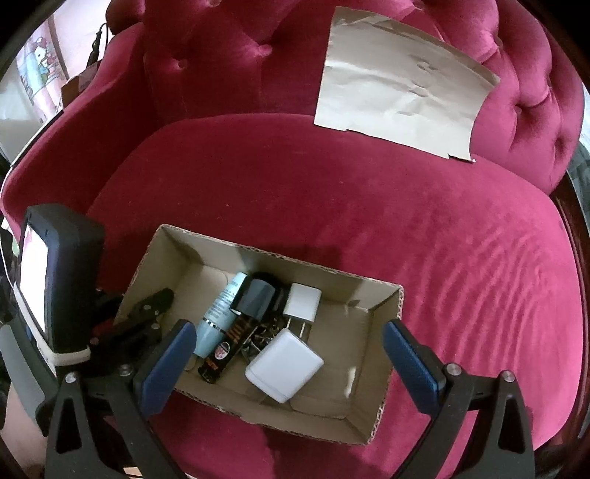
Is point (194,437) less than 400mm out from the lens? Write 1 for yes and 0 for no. 1
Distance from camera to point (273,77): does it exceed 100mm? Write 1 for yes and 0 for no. 1
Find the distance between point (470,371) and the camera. 171mm
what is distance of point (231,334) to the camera 182mm
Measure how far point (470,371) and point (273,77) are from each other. 539mm
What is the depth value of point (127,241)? 256mm
